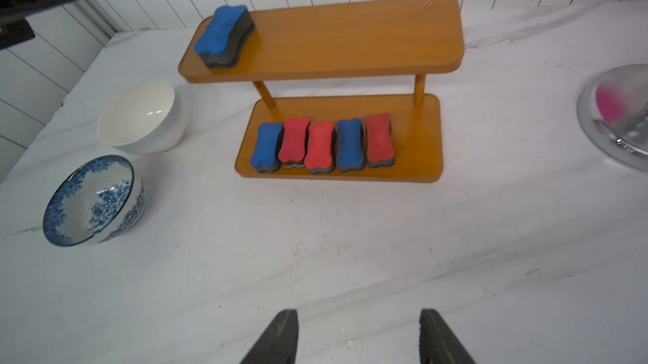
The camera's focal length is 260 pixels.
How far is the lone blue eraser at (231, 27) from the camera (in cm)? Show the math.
Actual size ≈ 7.6 cm
Opposite edges: (207, 67), (245, 6)
Size in the image = √((245 - 207)² + (67 - 6)²) = 72 px
Distance = focal length × actual size / size in the image = 260 × 7.6 / 72 = 27.4 cm
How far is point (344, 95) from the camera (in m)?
0.418
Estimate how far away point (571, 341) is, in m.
0.245
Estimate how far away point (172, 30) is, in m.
0.598
